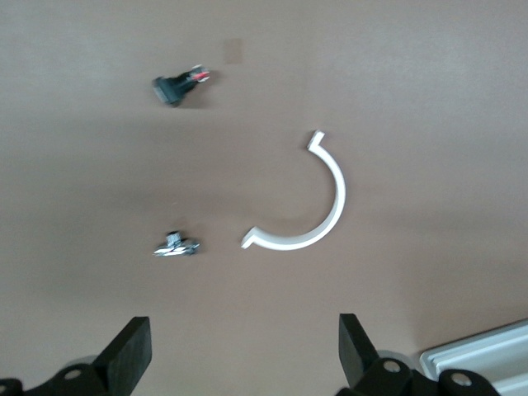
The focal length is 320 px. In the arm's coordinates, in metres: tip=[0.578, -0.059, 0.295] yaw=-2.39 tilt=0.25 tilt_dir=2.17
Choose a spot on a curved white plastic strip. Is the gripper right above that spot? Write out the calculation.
Curved white plastic strip: pixel (257, 237)
Where the gripper would land: (266, 174)
Offset right in the picture: about -0.014 m
Offset up in the picture: about -0.088 m
Picture right, in the arm's axes = (cos(yaw), sin(yaw)) = (cos(-2.39), sin(-2.39)) = (-0.731, -0.683)
Picture up, in the arm's axes = (-sin(yaw), cos(yaw)) = (0.683, -0.731)
Move = offset right * picture right + offset up * picture up = -0.014 * (-0.731, -0.683) + (-0.088) * (0.683, -0.731) = (-0.050, 0.074) m
Target = tip + move = (0.578, -0.059) + (-0.050, 0.074) = (0.528, 0.015) m
Distance to move = sqrt((-0.050)^2 + 0.074^2) = 0.089 m
Lined up (within 0.02 m)? 0.089 >= 0.02, so no
